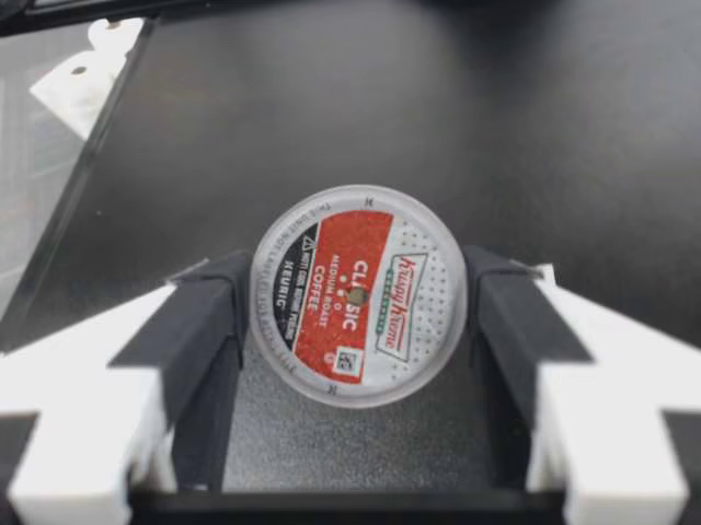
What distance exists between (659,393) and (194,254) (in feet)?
1.224

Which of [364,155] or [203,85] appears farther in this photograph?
[203,85]

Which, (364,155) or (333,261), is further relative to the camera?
(364,155)

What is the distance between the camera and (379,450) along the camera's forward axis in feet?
1.023

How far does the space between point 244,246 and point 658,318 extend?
8.94 inches

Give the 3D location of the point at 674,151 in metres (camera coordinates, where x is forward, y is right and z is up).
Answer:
(0.397, 0.186, 0.069)

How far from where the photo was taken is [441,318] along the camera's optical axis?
0.388ft

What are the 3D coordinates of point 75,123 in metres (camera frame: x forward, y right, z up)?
(0.547, -0.214, 0.118)

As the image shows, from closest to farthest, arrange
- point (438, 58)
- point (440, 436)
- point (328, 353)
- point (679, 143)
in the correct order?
point (328, 353) < point (440, 436) < point (679, 143) < point (438, 58)

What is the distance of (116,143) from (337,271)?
0.437 metres

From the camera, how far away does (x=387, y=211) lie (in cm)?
12.2

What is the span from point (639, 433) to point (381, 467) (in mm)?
255

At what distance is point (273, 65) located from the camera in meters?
0.537

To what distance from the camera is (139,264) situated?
42.3cm

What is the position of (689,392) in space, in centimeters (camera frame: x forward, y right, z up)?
(6.7, 3.3, -1.1)

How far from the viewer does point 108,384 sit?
0.070 m

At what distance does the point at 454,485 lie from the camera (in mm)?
294

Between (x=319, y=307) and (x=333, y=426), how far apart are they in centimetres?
21.3

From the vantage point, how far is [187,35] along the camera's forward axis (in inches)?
23.49

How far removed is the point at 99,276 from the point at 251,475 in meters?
0.177

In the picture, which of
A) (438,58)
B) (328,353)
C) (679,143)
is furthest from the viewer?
(438,58)

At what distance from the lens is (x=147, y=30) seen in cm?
62.1

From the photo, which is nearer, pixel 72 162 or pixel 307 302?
pixel 307 302
